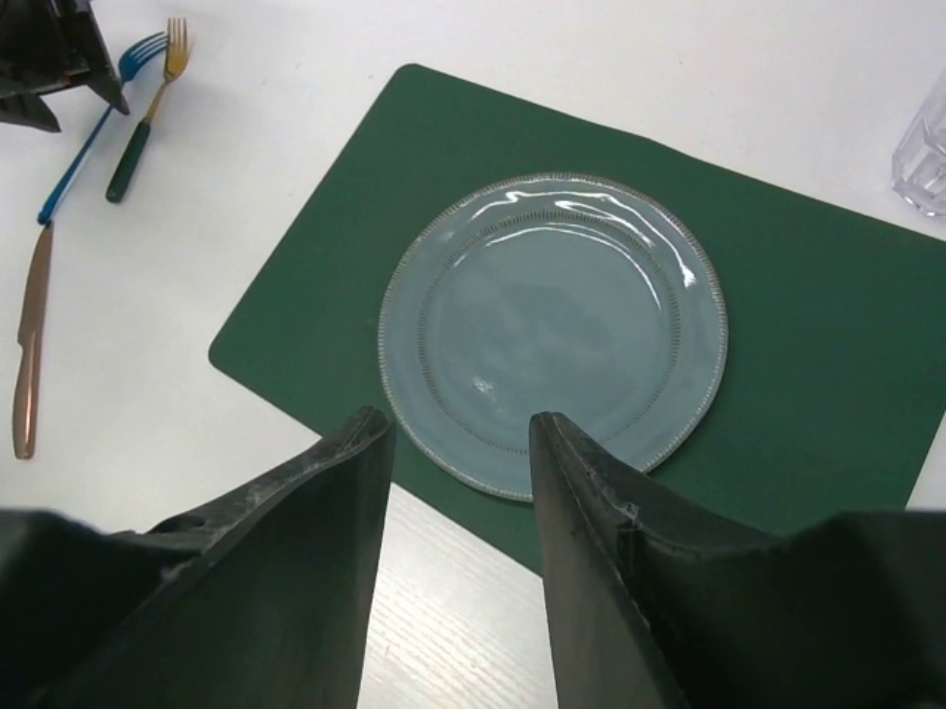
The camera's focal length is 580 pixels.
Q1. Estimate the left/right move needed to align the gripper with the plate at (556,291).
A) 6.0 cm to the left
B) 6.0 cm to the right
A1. B) 6.0 cm to the right

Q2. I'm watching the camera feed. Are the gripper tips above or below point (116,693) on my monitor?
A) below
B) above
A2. B) above

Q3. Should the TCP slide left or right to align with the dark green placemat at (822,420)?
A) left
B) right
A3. B) right

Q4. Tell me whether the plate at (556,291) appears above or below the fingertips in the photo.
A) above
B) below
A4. A) above

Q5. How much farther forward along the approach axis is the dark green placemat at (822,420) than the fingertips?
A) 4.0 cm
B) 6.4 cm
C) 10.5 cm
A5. C) 10.5 cm

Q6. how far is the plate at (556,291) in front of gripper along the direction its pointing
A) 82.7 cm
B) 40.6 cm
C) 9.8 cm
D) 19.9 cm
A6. D) 19.9 cm

